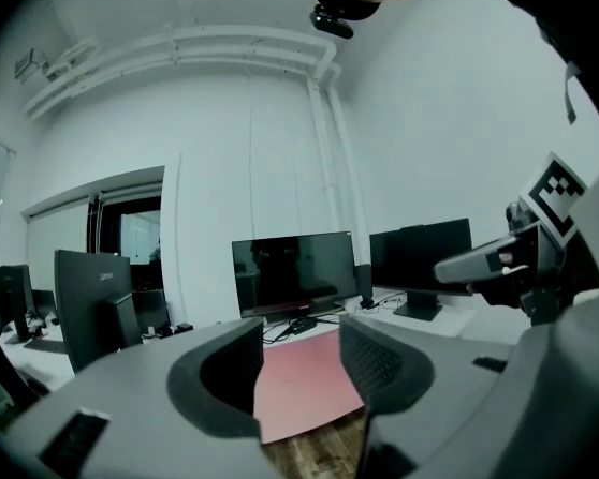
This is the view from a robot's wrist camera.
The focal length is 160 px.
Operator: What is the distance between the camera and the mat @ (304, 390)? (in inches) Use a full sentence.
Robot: The distance between the lens and the mat @ (304, 390) is 13.4 inches.
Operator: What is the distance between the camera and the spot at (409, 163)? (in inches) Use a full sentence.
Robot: The distance between the lens and the spot at (409, 163) is 35.9 inches.
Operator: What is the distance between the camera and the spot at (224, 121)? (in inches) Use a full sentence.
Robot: The distance between the lens and the spot at (224, 121) is 38.1 inches.
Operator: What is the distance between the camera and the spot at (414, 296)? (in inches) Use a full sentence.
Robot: The distance between the lens and the spot at (414, 296) is 28.9 inches.
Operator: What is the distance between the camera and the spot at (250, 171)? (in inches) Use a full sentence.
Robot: The distance between the lens and the spot at (250, 171) is 39.0 inches.
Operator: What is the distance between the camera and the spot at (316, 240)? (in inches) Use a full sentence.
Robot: The distance between the lens and the spot at (316, 240) is 32.1 inches.
